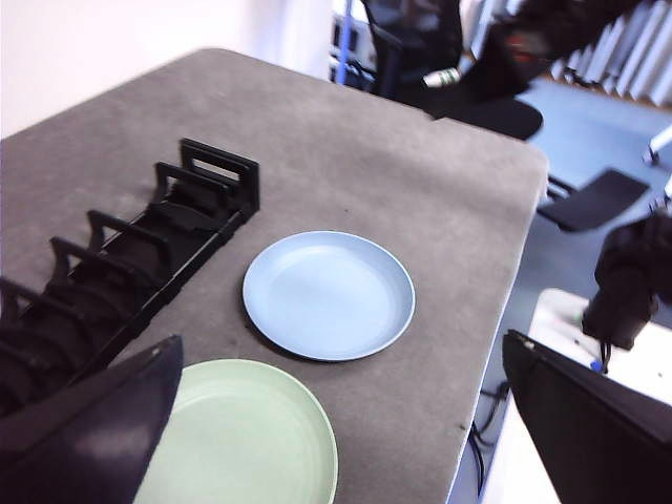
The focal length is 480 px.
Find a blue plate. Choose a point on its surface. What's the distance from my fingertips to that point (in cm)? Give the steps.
Where the fingertips would meet: pixel (343, 348), depth ≈ 13.3 cm
Blue plate: pixel (329, 295), depth ≈ 57.5 cm
Ahead = object depth - fingertip depth = 57.5 - 13.3 = 44.2 cm
Right of the fingertips ≈ -1.8 cm
Down from the fingertips ≈ 2.5 cm
Straight-line distance = √(ahead² + right² + down²) = √(44.2² + (-1.8)² + 2.5²) = 44.3 cm
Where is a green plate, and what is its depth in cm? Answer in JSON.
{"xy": [246, 435], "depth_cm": 43.8}
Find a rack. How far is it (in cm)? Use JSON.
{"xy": [126, 273], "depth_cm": 47.5}
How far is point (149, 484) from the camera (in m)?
0.400
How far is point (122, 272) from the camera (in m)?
0.478
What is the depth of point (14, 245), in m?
0.585
